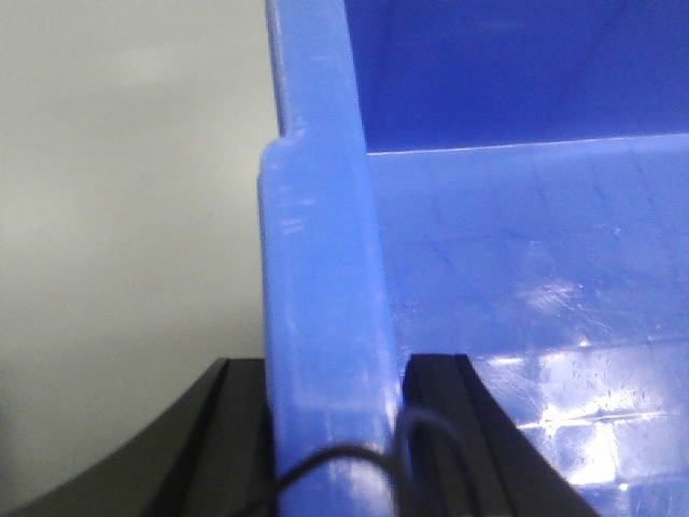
farther from lens, the blue bin at (517, 270) or the surface at (252, 436): the blue bin at (517, 270)
closer: the surface at (607, 125) or the surface at (151, 448): the surface at (151, 448)
the surface at (563, 397) depth (from camera): 263 mm
the surface at (392, 214) distance to camera: 289 mm
the surface at (525, 254) depth estimate: 288 mm
